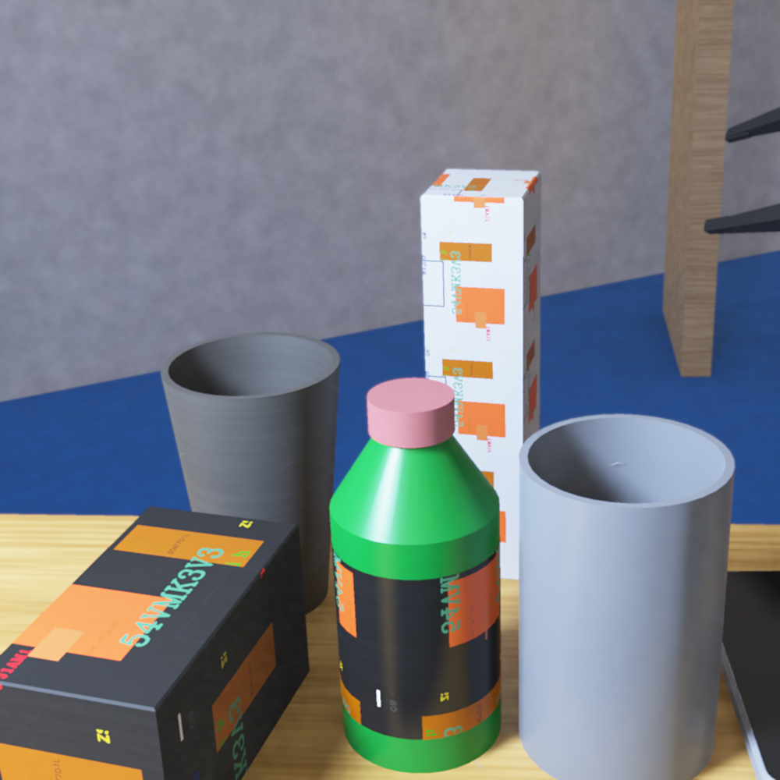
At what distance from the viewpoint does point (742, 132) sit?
0.766 m

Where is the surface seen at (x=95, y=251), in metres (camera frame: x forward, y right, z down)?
(2.992, -0.671, -0.316)

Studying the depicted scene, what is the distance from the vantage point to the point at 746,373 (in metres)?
3.006

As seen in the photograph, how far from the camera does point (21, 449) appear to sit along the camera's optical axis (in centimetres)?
277.4

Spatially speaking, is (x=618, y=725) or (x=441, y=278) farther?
(x=441, y=278)

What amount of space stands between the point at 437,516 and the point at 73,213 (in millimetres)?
2641

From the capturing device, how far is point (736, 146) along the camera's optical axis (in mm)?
3654

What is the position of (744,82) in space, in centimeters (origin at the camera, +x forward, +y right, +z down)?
(359.1, 97.0, -84.2)

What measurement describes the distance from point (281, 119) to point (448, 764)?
2.721 m

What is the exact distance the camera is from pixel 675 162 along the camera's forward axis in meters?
3.125

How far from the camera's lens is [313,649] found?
21.62 inches

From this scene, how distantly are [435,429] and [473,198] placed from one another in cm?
12.8

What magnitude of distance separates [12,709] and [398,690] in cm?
13.0

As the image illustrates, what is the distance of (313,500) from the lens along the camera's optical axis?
1.806ft

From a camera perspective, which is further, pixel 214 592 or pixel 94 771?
pixel 214 592

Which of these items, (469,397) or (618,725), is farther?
(469,397)

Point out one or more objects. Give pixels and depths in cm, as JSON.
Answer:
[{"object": "bottle", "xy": [417, 588], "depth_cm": 44.4}, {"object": "box", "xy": [487, 320], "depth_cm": 54.8}]

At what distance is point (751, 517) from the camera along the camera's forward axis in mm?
2385
